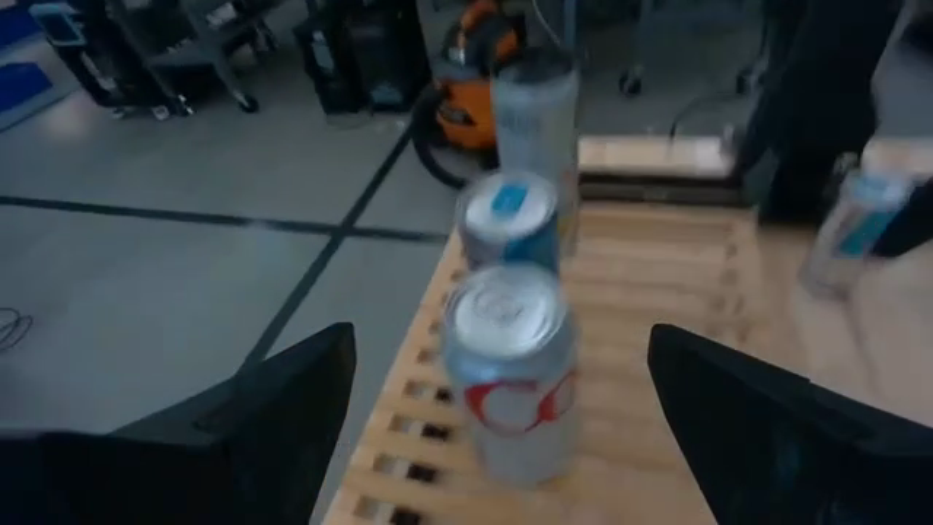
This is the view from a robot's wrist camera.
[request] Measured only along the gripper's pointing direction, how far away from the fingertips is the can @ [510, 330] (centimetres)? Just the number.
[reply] 8.2
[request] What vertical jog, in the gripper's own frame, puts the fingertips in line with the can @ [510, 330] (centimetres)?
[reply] down by 3.8
